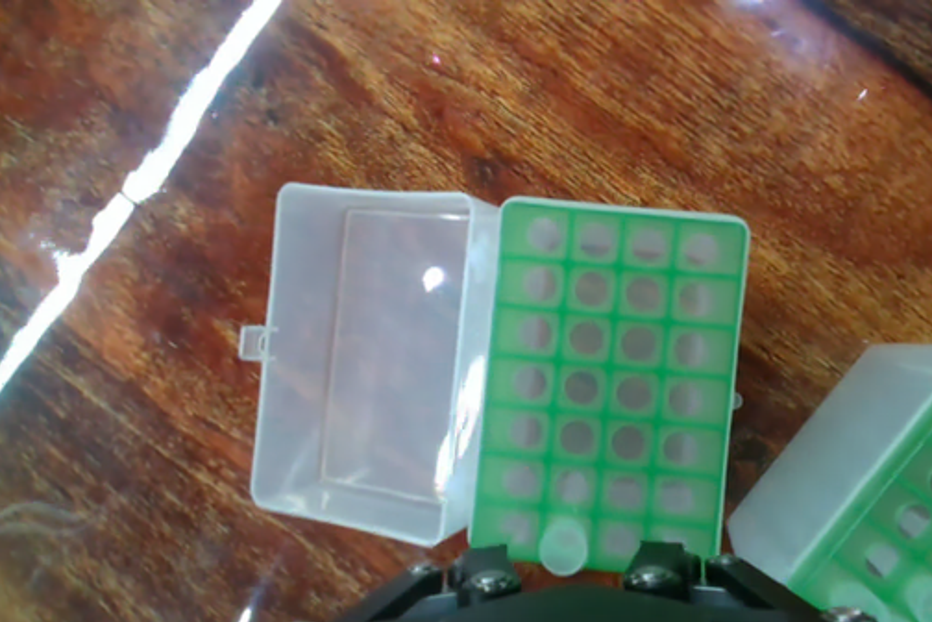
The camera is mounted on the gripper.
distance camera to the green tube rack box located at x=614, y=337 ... 28.2 centimeters
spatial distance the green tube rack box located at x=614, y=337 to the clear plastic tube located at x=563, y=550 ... 7.2 centimeters
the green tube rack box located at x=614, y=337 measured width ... 8.3 centimeters
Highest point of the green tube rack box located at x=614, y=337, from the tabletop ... 14.6 centimeters
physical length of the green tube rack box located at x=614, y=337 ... 12.0 centimeters
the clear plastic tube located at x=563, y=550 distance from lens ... 26.8 centimeters
